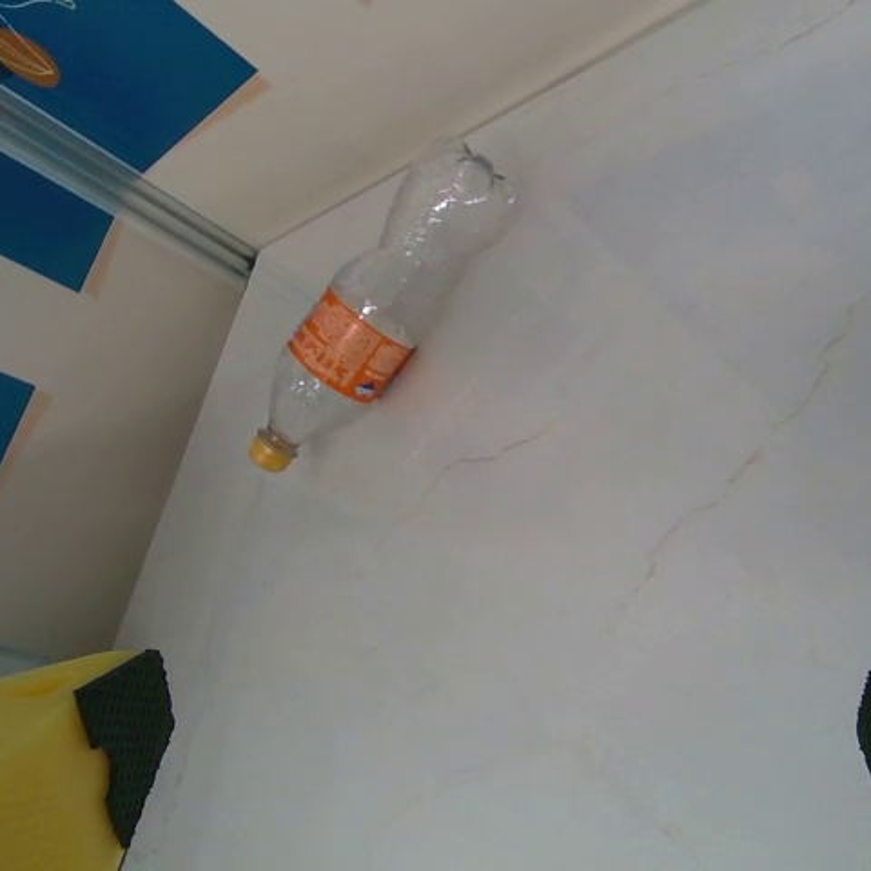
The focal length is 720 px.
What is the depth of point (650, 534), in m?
0.311
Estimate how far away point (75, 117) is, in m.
0.694
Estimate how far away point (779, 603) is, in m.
0.262
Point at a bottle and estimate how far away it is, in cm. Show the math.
Pixel: (376, 309)
Edges: (259, 465), (486, 159)
Size in the image = sqrt((486 - 259)^2 + (465 - 159)^2) = 381 px
Actual size ≈ 25.5 cm
Distance from the camera = focal length * actual size / size in the image = 720 * 25.5 / 381 = 48.2 cm
